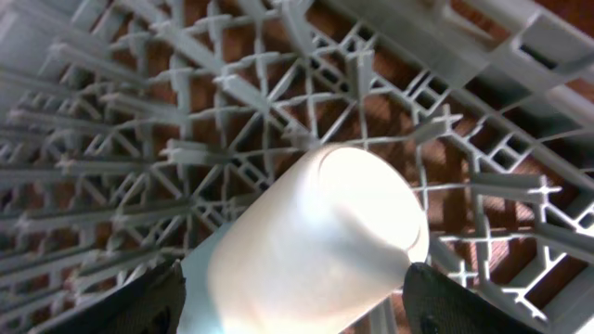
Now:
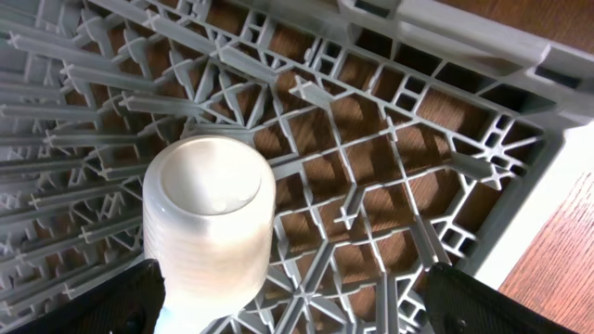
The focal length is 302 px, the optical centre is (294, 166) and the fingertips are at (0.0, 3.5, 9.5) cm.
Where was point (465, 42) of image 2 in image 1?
out of view
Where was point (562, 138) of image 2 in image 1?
out of view
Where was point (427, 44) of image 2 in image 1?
[575, 110]
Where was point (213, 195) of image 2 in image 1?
[370, 223]
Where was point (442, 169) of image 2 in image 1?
[526, 236]
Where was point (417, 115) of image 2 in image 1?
[512, 175]
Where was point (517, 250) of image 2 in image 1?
out of view
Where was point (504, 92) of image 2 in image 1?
out of view
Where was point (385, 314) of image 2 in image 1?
out of view
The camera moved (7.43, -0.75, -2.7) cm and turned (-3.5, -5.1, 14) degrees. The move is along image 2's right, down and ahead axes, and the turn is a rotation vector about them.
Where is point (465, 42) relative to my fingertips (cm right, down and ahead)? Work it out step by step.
Same point in image 1: out of view, so can't triangulate
Estimated depth ≈ 13.8 cm
Right of the camera = (x - centre x) * depth / focal length = (465 - 294) * 13.8 / 302 = 7.8 cm
Down from the camera = (y - centre y) * depth / focal length = (42 - 166) * 13.8 / 302 = -5.7 cm
From the fingertips = (right, down, depth) - fingertips = (7.8, -5.7, 13.8) - (0.0, 3.5, 9.5) = (7.8, -9.2, 4.3) cm
Between the fingers? no
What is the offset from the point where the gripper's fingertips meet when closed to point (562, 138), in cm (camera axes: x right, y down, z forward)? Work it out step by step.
Same point in image 1: out of view, so can't triangulate
Estimated depth ≈ 18.6 cm
Right of the camera ≈ 16.8 cm
Down from the camera ≈ -1.7 cm
From the fingertips = (right, down, depth) - fingertips = (16.8, -1.7, 18.6) - (0.0, 3.5, 9.5) = (16.8, -5.2, 9.1) cm
Between the fingers? no
